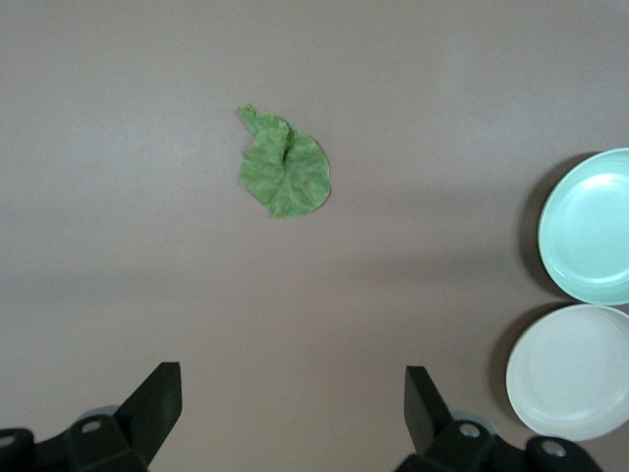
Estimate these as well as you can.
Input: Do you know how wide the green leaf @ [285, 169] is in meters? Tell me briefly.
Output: It's about 0.104 meters across.
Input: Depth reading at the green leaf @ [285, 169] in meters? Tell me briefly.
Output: Approximately 0.474 meters.
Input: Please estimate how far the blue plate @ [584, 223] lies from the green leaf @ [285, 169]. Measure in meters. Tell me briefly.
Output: Around 0.390 meters.
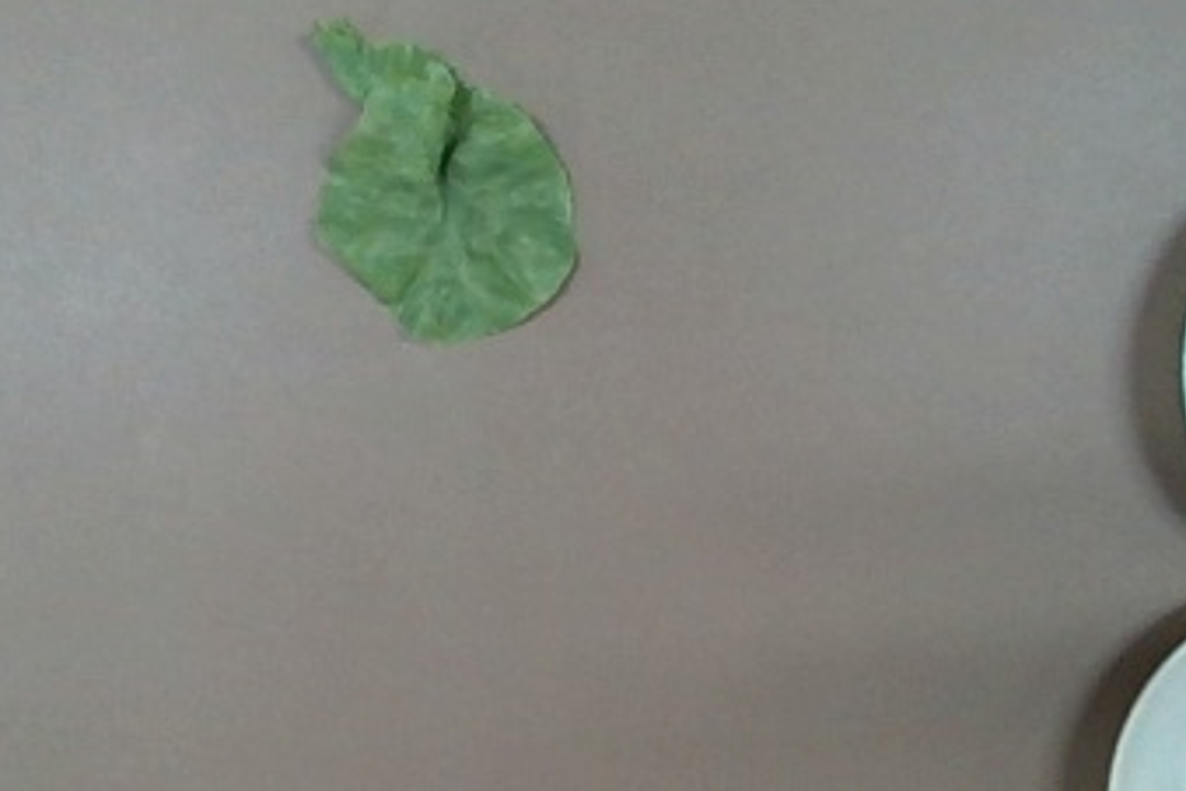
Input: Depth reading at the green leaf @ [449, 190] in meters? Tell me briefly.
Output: Approximately 0.592 meters.
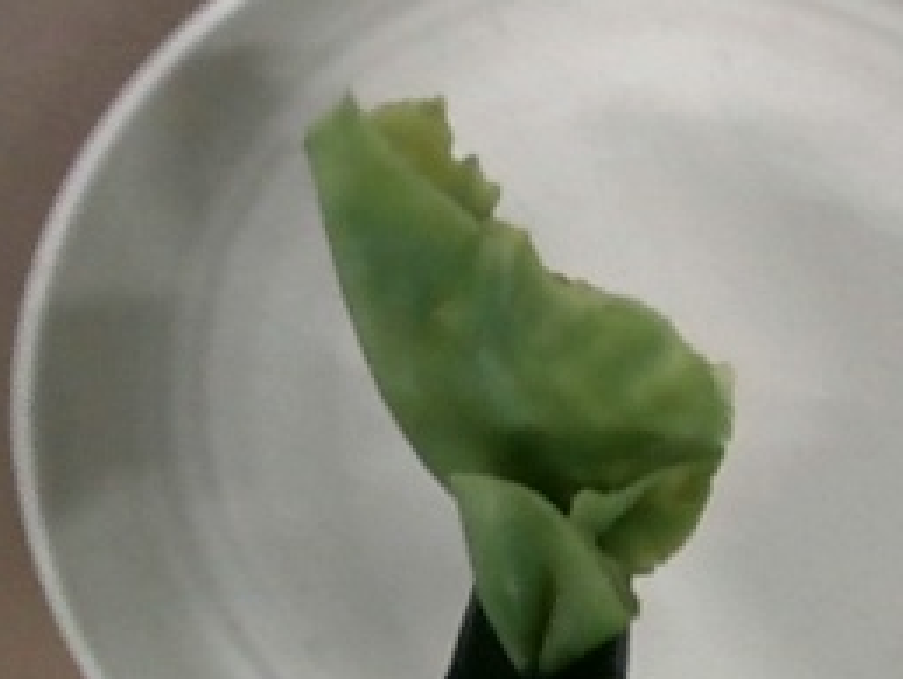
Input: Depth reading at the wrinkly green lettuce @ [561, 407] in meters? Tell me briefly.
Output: Approximately 0.135 meters.
